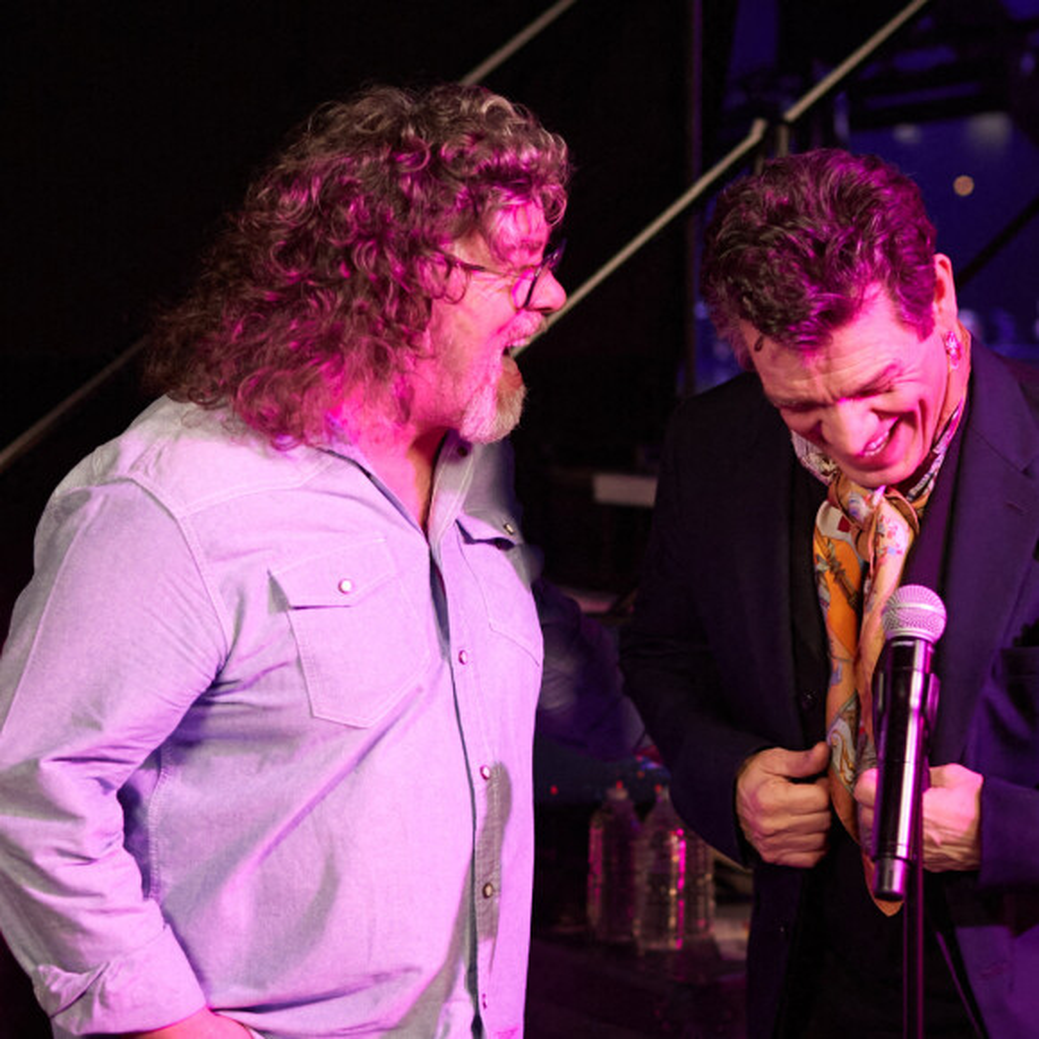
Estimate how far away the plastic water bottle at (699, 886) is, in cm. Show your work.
Opposite edges: (699, 837), (699, 941)
Actual size: about 26.3 cm
Size in the image = 941 - 837 = 104 px
Focal length: about 1250 px
Distance = focal length * actual size / size in the image = 1250 * 26.3 / 104 = 316.1 cm
